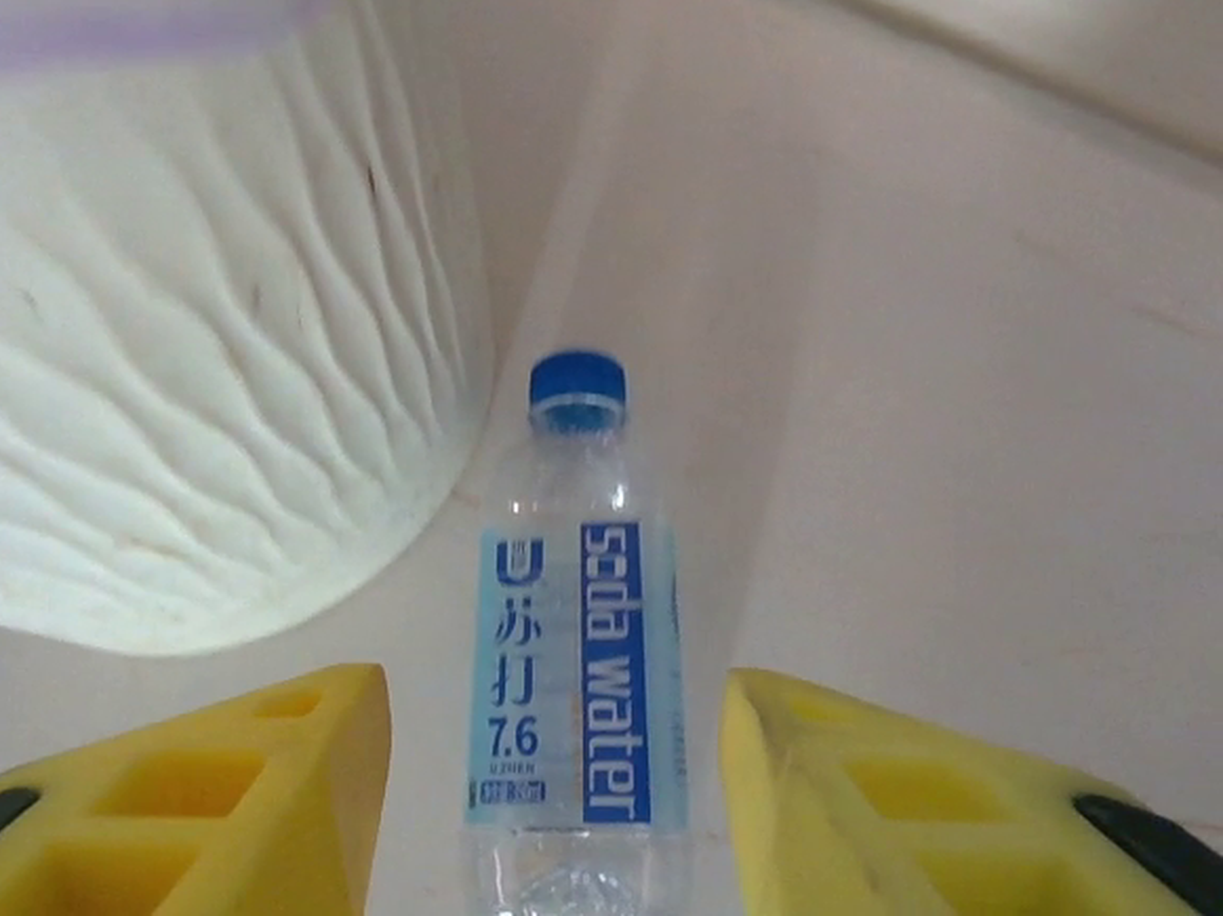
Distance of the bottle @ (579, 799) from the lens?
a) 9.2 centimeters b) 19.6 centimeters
b)
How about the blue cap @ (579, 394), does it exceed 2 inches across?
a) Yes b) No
b)
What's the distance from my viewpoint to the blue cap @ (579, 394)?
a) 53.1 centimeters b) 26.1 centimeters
b)
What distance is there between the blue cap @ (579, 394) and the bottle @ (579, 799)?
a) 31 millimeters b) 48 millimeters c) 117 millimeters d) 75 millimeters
c)
